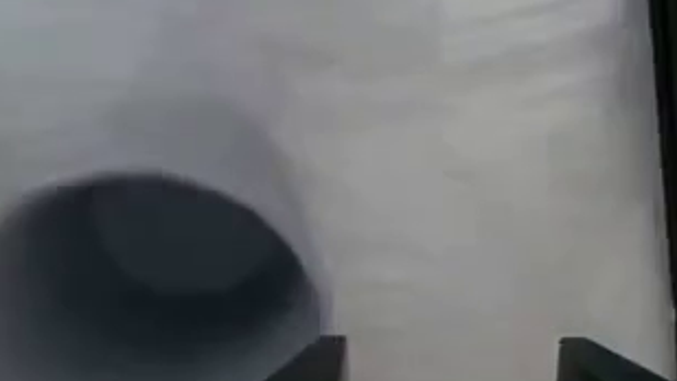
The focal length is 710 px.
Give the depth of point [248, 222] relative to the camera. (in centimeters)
26.9cm
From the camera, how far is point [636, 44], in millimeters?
259mm
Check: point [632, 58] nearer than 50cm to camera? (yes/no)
yes
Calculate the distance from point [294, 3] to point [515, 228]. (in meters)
0.119m
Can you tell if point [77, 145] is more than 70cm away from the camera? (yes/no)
no
